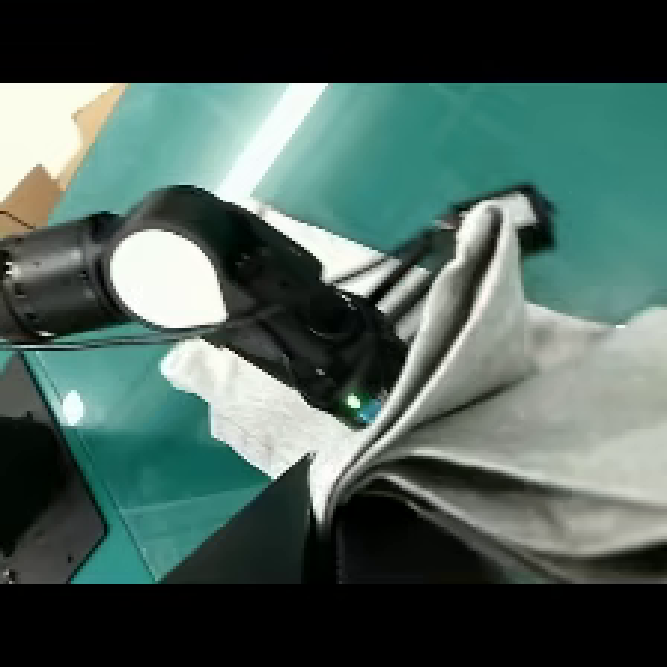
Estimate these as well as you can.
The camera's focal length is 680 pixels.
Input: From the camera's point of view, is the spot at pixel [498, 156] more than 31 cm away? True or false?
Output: True.
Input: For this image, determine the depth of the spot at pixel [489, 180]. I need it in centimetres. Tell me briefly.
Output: Close to 48.7 cm.
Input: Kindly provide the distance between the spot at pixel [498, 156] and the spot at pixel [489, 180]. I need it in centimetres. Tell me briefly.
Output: The distance is about 1.8 cm.
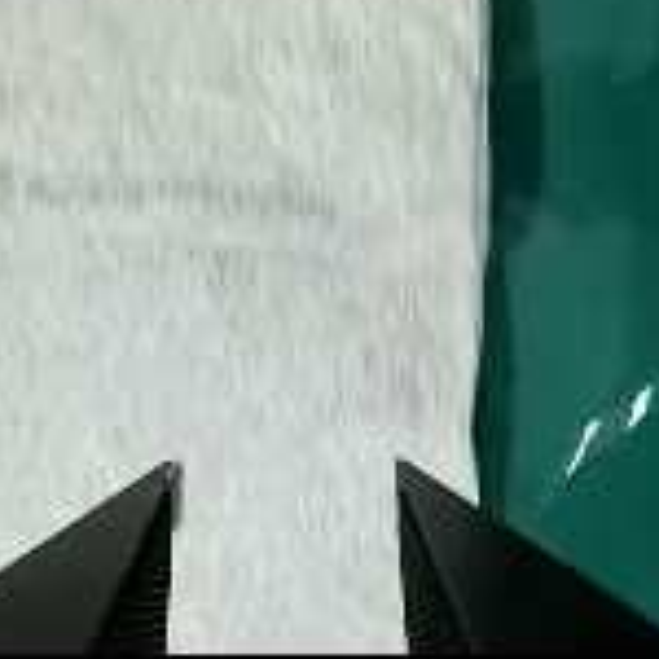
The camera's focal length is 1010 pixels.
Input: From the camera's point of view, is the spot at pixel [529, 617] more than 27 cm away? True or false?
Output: False.
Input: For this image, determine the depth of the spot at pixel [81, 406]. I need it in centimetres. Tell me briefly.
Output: Close to 32.2 cm.
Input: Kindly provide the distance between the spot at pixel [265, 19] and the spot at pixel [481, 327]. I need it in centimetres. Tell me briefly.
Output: The distance is about 9.7 cm.
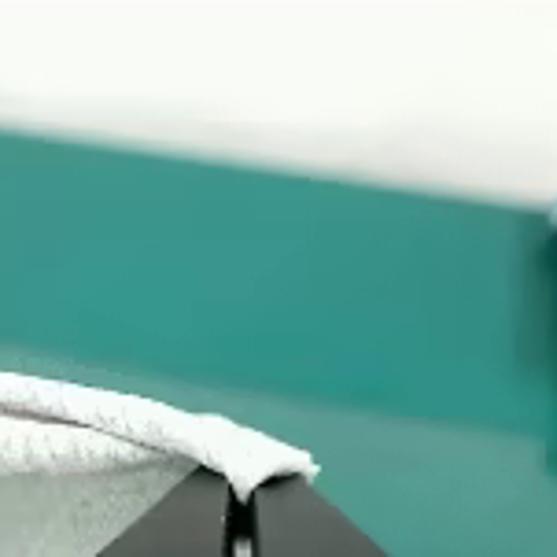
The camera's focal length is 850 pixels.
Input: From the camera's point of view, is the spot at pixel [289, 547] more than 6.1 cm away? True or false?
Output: True.
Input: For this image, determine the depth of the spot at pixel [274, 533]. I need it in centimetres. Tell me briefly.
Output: Close to 12.4 cm.
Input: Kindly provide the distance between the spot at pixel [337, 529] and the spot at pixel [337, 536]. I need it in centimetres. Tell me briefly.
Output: The distance is about 0.3 cm.
